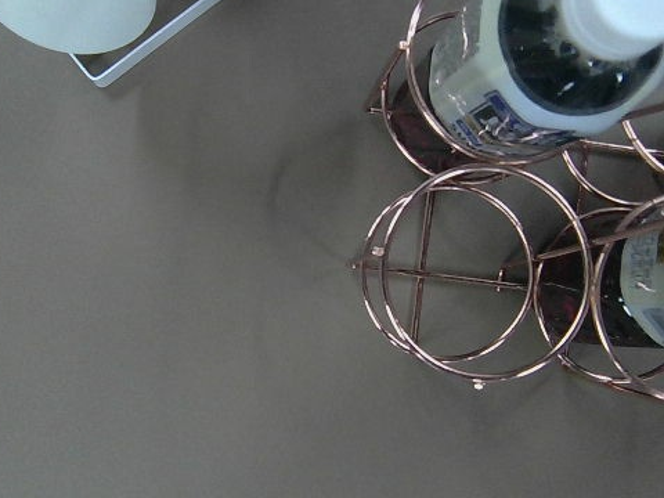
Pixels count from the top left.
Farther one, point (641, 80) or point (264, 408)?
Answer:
point (264, 408)
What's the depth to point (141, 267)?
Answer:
0.359m
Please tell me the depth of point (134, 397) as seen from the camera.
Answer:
0.355m
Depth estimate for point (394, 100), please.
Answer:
0.372m
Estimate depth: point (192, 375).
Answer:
0.359m
